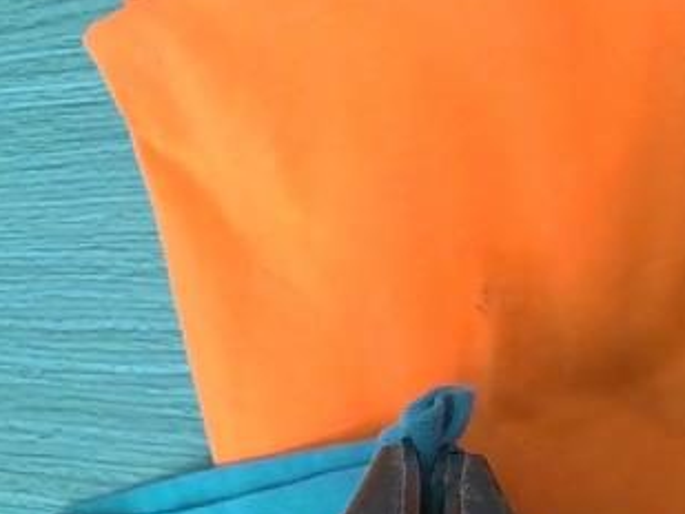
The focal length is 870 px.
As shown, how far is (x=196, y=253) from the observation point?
23.1cm

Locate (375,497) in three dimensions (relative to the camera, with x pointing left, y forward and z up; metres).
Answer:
(-0.004, 0.112, -0.031)

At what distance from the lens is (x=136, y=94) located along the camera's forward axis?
23.0 centimetres

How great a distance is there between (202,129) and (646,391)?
12.4 centimetres

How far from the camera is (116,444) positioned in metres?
0.259

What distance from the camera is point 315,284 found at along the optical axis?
213mm

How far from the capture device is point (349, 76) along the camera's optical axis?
205 mm

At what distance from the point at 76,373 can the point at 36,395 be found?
0.017 meters

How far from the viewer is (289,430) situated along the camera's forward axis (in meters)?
0.216

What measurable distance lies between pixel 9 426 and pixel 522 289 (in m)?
0.175

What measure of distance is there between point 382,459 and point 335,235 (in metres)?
0.087

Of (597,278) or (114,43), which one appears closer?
(597,278)

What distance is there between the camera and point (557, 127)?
0.602ft

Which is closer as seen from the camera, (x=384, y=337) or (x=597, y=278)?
(x=597, y=278)

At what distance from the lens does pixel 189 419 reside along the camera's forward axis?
24.7 centimetres

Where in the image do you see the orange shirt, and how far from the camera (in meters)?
(675, 167), 0.171 meters

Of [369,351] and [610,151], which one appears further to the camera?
[369,351]

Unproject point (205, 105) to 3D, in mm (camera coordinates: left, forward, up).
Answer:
(33, 222, 36)
